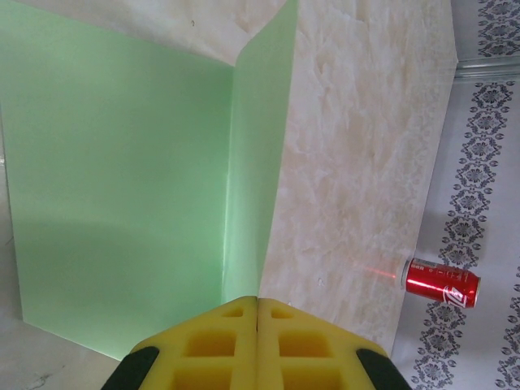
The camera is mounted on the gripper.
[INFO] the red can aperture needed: 2.5 in
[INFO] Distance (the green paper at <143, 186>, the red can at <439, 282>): 22.5 in
